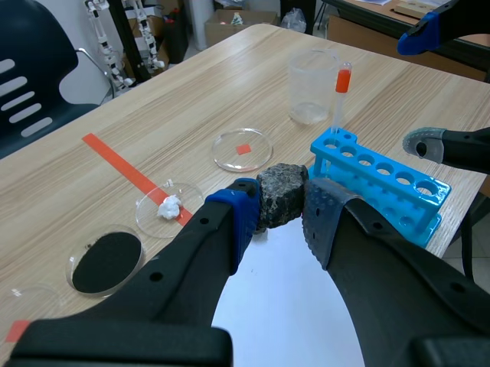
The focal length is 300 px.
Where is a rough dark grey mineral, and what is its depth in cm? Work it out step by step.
Location: (281, 181)
Opposite edges: (282, 224), (283, 164)
Size in pixels = sqrt((283 - 282)^2 + (224 - 164)^2) = 60 px
Physical size ≈ 3.0 cm
Distance from the camera = focal length * physical size / size in pixels = 300 * 3.0 / 60 = 15.0 cm
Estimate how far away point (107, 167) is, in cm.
46.2
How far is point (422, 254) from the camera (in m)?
0.083
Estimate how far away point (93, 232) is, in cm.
38.3
